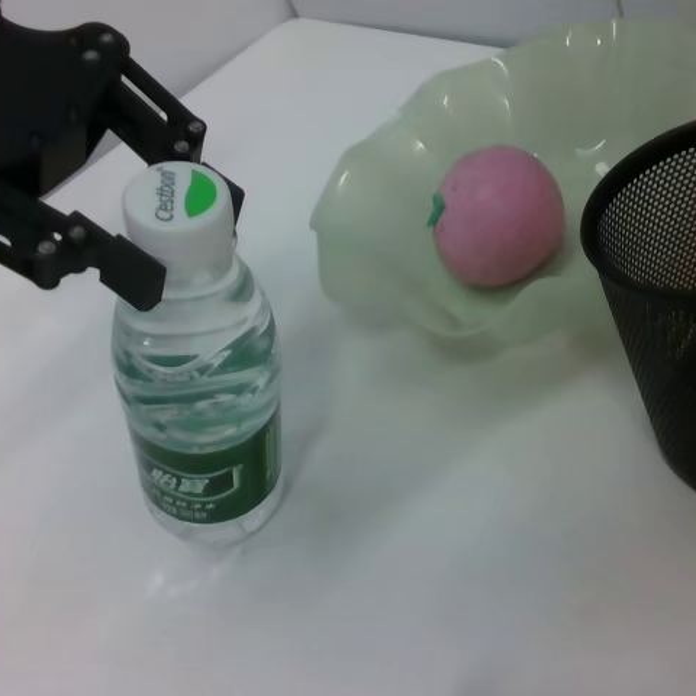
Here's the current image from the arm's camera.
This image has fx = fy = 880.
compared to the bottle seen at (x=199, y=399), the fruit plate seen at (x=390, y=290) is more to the right in this shot.
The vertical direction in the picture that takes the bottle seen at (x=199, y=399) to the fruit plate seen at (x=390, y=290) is up.
